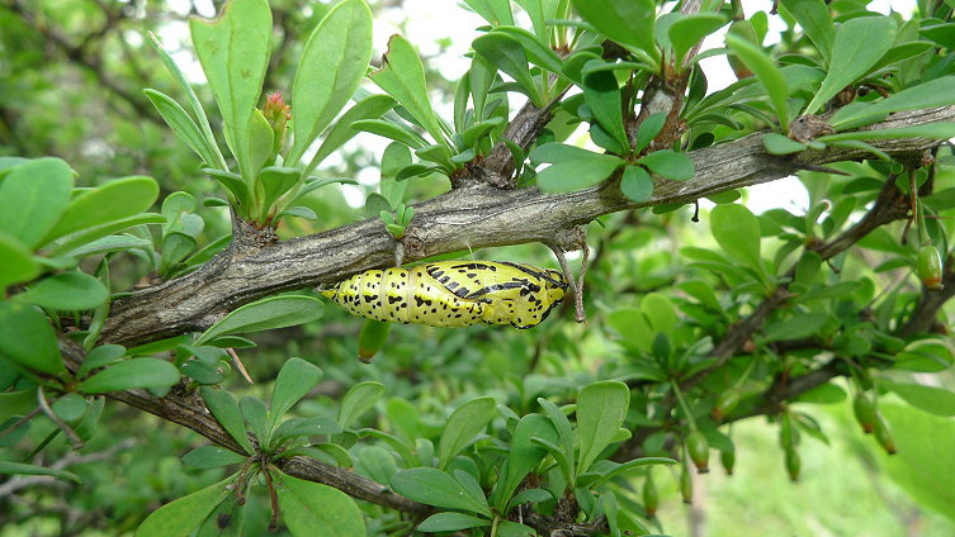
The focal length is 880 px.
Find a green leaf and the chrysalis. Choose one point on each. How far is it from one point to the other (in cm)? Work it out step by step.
Green leaf: at (192, 101), depth ≈ 7.9 cm
Chrysalis: at (453, 294), depth ≈ 9.7 cm
Difference in the image plane ≈ 2.9 cm
Depth difference = 9.7 - 7.9 = 1.8 cm
Distance = √(difference in the image plane² + depth difference²) = √(2.9² + 1.8²) = 3.4 cm
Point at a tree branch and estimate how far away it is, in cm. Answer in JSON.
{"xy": [214, 432], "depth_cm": 8.2}
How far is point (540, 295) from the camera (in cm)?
10.3
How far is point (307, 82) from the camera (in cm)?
7.7
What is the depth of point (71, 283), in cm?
6.5
